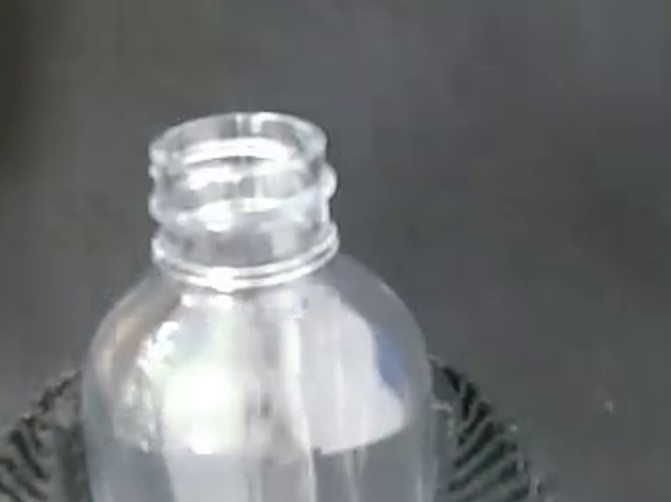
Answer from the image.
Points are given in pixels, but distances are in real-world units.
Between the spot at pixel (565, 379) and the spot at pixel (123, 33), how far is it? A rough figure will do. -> 114 millimetres
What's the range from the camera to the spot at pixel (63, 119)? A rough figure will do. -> 182 millimetres
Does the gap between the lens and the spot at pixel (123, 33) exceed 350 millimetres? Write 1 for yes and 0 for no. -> 0
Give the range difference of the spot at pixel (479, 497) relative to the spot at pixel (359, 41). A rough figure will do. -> -83 millimetres
